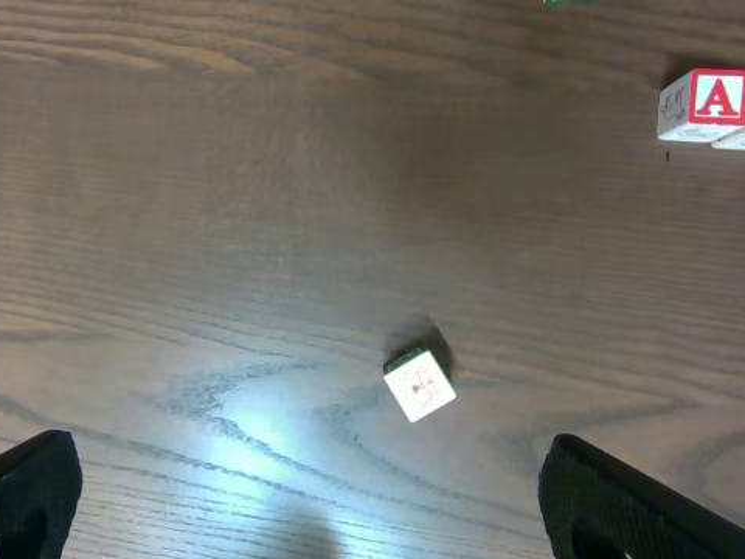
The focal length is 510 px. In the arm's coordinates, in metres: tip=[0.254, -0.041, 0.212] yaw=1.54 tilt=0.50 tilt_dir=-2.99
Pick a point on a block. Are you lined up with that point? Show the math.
Block: at (702, 114)
Going straight down, the gripper lands at: (338, 345)
Gap right in the picture ≈ 0.194 m
Gap up in the picture ≈ 0.130 m
Picture right, in the arm's axes = (cos(yaw), sin(yaw)) = (cos(1.54), sin(1.54)) = (0.031, 1.000)
Picture up, in the arm's axes = (-sin(yaw), cos(yaw)) = (-1.000, 0.031)
Move = gap right · picture right + gap up · picture up = 0.194 · (0.031, 1.000) + 0.130 · (-1.000, 0.031) = (-0.124, 0.198) m
New position = tip + move = (0.254, -0.041) + (-0.124, 0.198) = (0.130, 0.157) m
Length of the move = √((-0.124)² + 0.198²) = 0.234 m
Lined up (within 0.02 m)? 0.234 ≥ 0.02, so no
